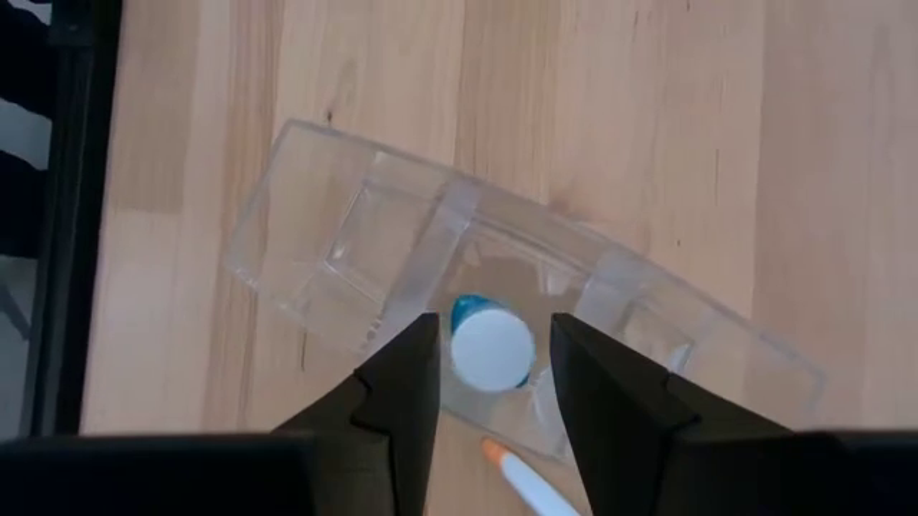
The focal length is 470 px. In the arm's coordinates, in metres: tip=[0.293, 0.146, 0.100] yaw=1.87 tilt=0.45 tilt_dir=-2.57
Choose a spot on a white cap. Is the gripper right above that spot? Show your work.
White cap: pixel (492, 349)
Going straight down, the gripper lands at: (501, 333)
Error right in the image ≈ -0.001 m
Error up in the image ≈ -0.002 m
Image right, in the arm's axes = (cos(yaw), sin(yaw)) = (cos(1.87), sin(1.87)) = (-0.295, 0.956)
Image up, in the arm's axes = (-sin(yaw), cos(yaw)) = (-0.956, -0.295)
Move = error right × image right + error up × image up = -0.001 × (-0.295, 0.956) + (-0.002) × (-0.956, -0.295) = (0.002, 0.000) m
New position = tip + move = (0.293, 0.146) + (0.002, 0.000) = (0.295, 0.146) m
Length of the move = √(0.002² + 0.000²) = 0.002 m
Lined up (within 0.02 m)? 0.002 < 0.02, so yes
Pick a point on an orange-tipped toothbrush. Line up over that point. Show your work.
Orange-tipped toothbrush: pixel (519, 478)
Going straight down, the gripper lands at: (501, 333)
Error right in the image ≈ 0.005 m
Error up in the image ≈ -0.077 m
Image right, in the arm's axes = (cos(yaw), sin(yaw)) = (cos(1.87), sin(1.87)) = (-0.295, 0.956)
Image up, in the arm's axes = (-sin(yaw), cos(yaw)) = (-0.956, -0.295)
Move = error right × image right + error up × image up = 0.005 × (-0.295, 0.956) + (-0.077) × (-0.956, -0.295) = (0.072, 0.027) m
New position = tip + move = (0.293, 0.146) + (0.072, 0.027) = (0.365, 0.173) m
Length of the move = √(0.072² + 0.027²) = 0.077 m
Lined up before moving (within 0.02 m)? 0.077 ≥ 0.02, so no
